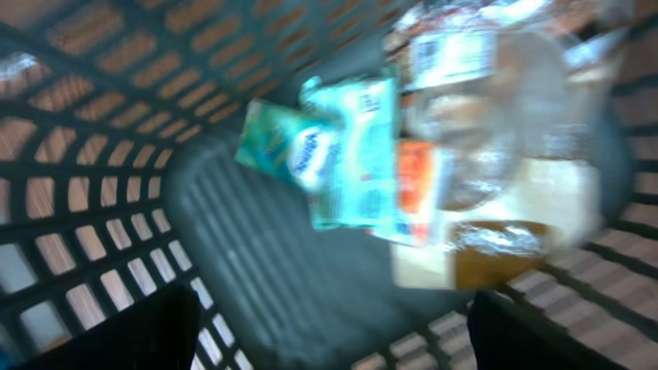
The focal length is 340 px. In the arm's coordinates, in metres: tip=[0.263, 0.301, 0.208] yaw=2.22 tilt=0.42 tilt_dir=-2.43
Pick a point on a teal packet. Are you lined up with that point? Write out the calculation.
Teal packet: at (353, 204)
Where the gripper would land: (334, 224)
Gap right in the picture ≈ 0.013 m
Gap up in the picture ≈ 0.015 m
Picture right, in the arm's axes = (cos(yaw), sin(yaw)) = (cos(2.22), sin(2.22)) = (-0.605, 0.797)
Picture up, in the arm's axes = (-sin(yaw), cos(yaw)) = (-0.797, -0.605)
Move = gap right × picture right + gap up × picture up = 0.013 × (-0.605, 0.797) + 0.015 × (-0.797, -0.605) = (-0.020, 0.001) m
Goal = tip + move = (0.263, 0.301) + (-0.020, 0.001) = (0.243, 0.302) m
Length of the move = √((-0.020)² + 0.001²) = 0.02002 m
Lined up (within 0.02 m)? 0.02002 ≥ 0.02, so no
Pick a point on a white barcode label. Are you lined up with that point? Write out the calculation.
White barcode label: at (453, 56)
Where the gripper would land: (334, 224)
Gap right in the picture ≈ 0.084 m
Gap up in the picture ≈ 0.122 m
Picture right, in the arm's axes = (cos(yaw), sin(yaw)) = (cos(2.22), sin(2.22)) = (-0.605, 0.797)
Picture up, in the arm's axes = (-sin(yaw), cos(yaw)) = (-0.797, -0.605)
Move = gap right × picture right + gap up × picture up = 0.084 × (-0.605, 0.797) + 0.122 × (-0.797, -0.605) = (-0.148, -0.007) m
Goal = tip + move = (0.263, 0.301) + (-0.148, -0.007) = (0.115, 0.294) m
Length of the move = √((-0.148)² + (-0.007)²) = 0.148 m
Lined up (within 0.02 m)? 0.148 ≥ 0.02, so no
